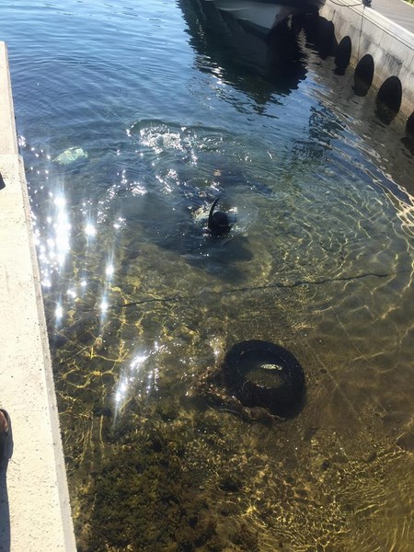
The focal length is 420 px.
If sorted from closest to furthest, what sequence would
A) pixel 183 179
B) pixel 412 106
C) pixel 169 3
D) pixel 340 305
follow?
pixel 340 305, pixel 183 179, pixel 412 106, pixel 169 3

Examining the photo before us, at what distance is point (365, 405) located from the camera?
6.36 m

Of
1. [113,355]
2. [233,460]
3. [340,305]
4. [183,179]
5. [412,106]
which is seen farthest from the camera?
[412,106]

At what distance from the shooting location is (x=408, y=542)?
490cm

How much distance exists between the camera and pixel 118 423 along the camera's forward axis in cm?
570

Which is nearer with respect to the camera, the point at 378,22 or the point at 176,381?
the point at 176,381

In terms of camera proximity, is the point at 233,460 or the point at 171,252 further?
the point at 171,252

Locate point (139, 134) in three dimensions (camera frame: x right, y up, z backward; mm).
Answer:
(-2076, 4336, -12742)

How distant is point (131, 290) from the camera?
7664mm

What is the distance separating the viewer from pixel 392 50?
706 inches

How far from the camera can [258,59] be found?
21594 mm

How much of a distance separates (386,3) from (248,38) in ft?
25.9

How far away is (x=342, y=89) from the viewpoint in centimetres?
1906

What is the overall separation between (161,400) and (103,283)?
8.76 feet

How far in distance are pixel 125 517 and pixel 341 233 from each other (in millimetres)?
7456

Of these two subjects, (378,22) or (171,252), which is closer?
(171,252)

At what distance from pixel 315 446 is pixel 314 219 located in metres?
5.79

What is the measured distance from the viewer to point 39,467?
153 inches

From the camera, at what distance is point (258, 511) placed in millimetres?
5008

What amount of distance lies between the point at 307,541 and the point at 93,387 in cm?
342

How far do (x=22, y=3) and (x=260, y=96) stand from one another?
1825 centimetres

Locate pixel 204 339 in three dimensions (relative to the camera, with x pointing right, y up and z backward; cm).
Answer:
(-4, -106, -698)

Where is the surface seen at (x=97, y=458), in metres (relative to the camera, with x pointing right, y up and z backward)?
(-1.40, -2.33, -5.29)
